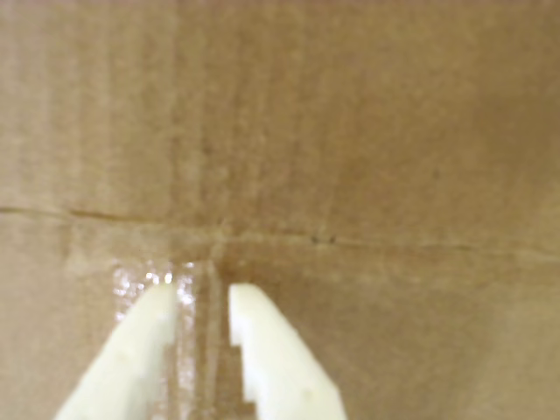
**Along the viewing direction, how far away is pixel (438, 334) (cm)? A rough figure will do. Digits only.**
11

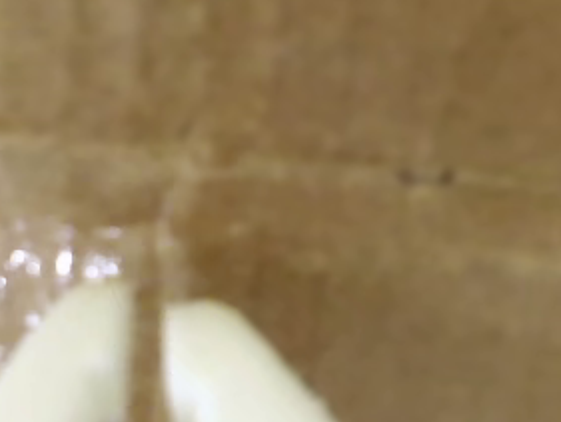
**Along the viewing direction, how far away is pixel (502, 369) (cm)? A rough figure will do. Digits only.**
11

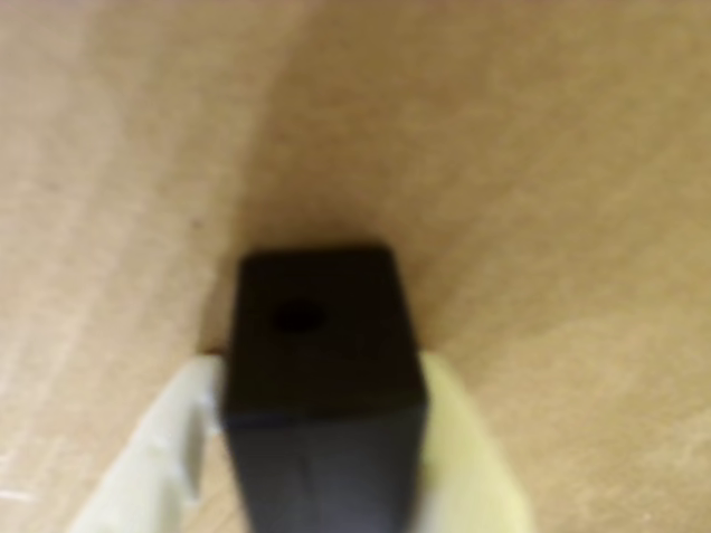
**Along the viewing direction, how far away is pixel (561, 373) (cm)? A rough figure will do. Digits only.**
13

